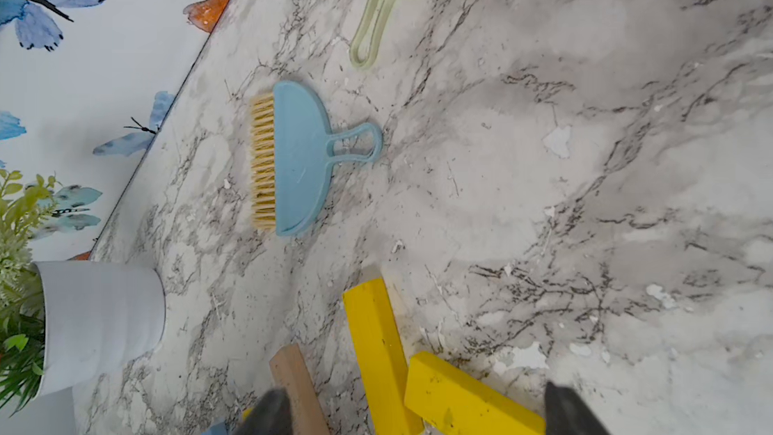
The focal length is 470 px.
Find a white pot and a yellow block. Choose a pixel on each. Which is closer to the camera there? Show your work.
White pot: pixel (102, 298), depth ≈ 48.4 cm
Yellow block: pixel (492, 426), depth ≈ 24.5 cm
Comparison: 24.5 < 48.4
Answer: yellow block
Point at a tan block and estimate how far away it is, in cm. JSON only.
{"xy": [287, 362], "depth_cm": 36.2}
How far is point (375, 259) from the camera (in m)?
0.325
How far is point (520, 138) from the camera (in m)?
0.257
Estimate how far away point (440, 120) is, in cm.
29.2
